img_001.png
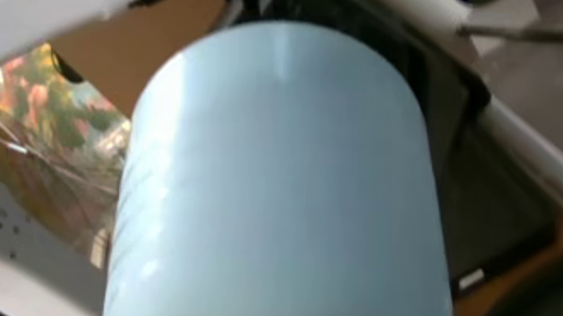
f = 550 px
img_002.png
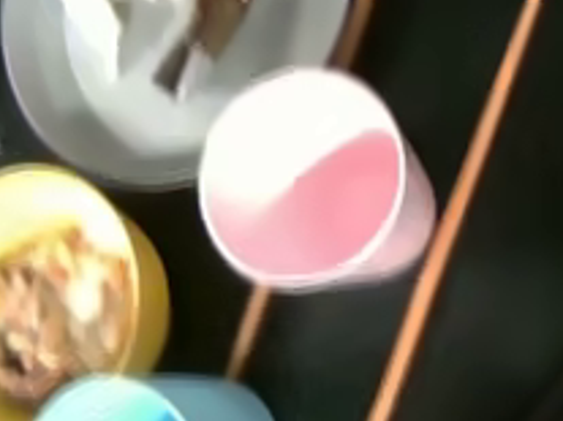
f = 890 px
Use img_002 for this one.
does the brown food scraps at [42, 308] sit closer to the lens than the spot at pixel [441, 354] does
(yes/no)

No.

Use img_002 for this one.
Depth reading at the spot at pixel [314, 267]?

Approximately 323 mm.

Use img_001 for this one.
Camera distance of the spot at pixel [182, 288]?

Approximately 79 mm.

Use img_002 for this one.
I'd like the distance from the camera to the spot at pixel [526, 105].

Approximately 367 mm.

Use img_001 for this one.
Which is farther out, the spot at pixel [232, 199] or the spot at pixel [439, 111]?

The spot at pixel [439, 111].

